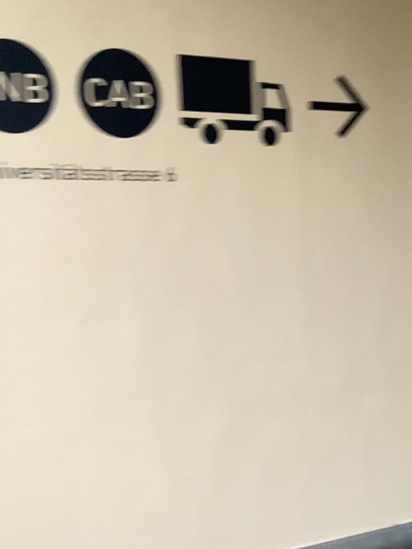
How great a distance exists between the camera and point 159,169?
10.9 ft

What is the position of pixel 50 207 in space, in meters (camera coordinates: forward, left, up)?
(3.15, 0.57, 0.24)

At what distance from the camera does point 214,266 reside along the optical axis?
11.2 ft

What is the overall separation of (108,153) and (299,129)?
2.76 feet

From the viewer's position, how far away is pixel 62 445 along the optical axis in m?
3.19

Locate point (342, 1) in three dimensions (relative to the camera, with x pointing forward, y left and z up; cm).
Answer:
(362, -59, 117)

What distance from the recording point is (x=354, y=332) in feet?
12.1

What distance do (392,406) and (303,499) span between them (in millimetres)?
612

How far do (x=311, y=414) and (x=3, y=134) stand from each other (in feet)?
5.61

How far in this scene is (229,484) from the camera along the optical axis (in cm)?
346

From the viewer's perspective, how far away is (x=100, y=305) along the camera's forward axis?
128 inches

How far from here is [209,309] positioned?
3413 millimetres

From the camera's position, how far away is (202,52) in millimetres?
3372

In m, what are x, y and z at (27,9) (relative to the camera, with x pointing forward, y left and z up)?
(3.11, 0.64, 0.94)

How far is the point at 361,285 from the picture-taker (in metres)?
3.69
